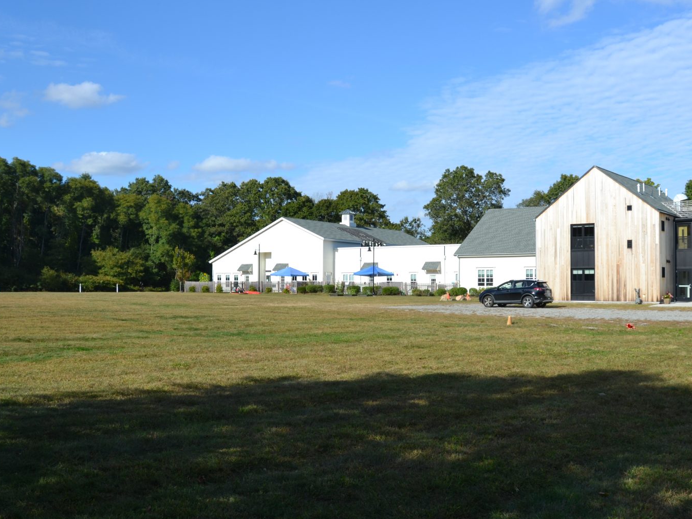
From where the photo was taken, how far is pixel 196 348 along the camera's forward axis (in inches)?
607

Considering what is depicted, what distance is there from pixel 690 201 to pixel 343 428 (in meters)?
54.5

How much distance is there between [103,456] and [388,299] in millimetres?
44556

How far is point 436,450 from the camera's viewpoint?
6.75 metres

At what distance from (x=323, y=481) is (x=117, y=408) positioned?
12.6ft

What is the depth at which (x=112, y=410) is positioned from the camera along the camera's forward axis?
27.8 ft

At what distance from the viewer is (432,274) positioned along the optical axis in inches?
2531

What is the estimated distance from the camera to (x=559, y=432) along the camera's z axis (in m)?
7.54

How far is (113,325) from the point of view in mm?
21822

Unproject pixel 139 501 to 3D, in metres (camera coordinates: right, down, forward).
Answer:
(-1.55, 1.83, 5.29)

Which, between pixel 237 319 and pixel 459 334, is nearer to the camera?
pixel 459 334

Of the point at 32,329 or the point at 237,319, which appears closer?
the point at 32,329

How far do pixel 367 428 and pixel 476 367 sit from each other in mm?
5358

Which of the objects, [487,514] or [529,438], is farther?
[529,438]

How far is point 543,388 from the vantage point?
1036 cm

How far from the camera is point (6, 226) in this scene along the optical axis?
80.6 m

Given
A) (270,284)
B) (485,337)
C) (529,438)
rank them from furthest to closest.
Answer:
(270,284)
(485,337)
(529,438)

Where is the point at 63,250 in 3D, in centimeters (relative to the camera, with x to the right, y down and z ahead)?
(-3169, -99, 7953)

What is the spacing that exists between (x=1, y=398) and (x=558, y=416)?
23.1 feet

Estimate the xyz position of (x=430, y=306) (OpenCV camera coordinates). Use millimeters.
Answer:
(4715, 2613, 38081)

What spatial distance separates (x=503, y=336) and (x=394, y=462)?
515 inches

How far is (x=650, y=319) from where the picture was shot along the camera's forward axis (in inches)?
1020

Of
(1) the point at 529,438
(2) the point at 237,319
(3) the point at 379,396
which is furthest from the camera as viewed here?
(2) the point at 237,319
